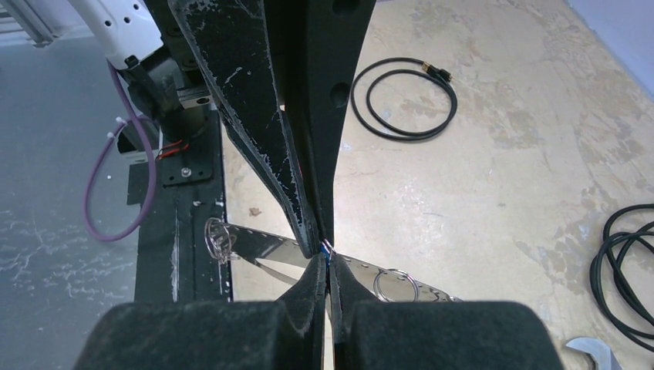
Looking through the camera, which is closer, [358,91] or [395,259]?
[395,259]

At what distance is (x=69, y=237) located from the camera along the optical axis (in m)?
0.427

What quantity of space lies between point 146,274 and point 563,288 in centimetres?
51.0

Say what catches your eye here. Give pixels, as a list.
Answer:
- keyring (266, 240)
- blue key (325, 249)

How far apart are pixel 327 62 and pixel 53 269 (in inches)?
18.75

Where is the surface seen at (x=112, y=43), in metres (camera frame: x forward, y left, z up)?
(0.351, 0.235, 0.155)

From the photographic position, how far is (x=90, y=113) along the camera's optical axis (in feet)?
1.718

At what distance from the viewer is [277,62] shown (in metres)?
0.109

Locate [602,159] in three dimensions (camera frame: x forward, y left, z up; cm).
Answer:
(49.7, -40.4, 4.4)

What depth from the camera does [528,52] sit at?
1.994 feet

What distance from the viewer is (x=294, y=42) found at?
102mm

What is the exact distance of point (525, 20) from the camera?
2.145 ft

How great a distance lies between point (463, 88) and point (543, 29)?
246 mm

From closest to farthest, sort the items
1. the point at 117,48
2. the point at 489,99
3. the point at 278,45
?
the point at 278,45
the point at 117,48
the point at 489,99

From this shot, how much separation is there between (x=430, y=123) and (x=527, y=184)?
16.6 centimetres

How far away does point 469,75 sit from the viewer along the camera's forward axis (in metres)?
0.577

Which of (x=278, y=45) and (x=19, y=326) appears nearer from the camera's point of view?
(x=278, y=45)

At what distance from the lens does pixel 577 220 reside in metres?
0.449
